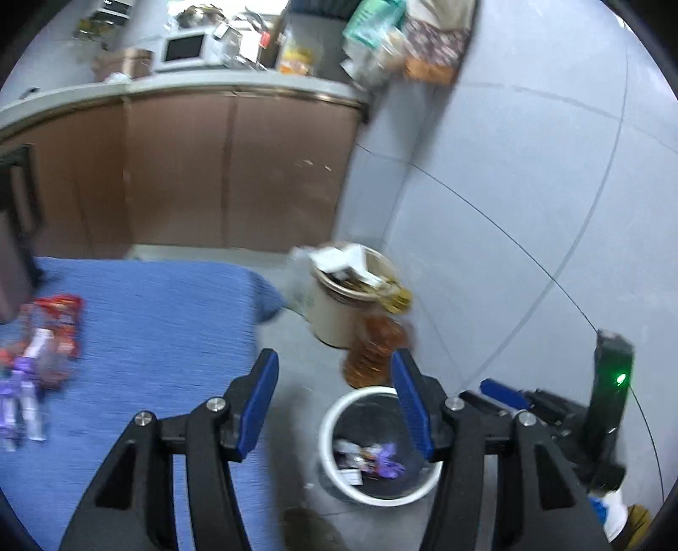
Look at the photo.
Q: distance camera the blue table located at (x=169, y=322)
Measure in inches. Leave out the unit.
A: 10.4
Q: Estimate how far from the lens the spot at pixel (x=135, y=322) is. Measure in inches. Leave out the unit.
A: 9.8
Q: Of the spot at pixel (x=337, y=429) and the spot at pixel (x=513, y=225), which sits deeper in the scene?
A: spot at pixel (x=337, y=429)
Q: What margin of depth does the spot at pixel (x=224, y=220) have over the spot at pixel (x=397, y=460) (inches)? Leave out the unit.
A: 18.1
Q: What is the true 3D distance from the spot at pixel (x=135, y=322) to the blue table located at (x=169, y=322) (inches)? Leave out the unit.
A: 1.9
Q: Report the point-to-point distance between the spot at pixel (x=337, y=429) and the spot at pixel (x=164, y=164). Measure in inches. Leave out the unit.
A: 40.3
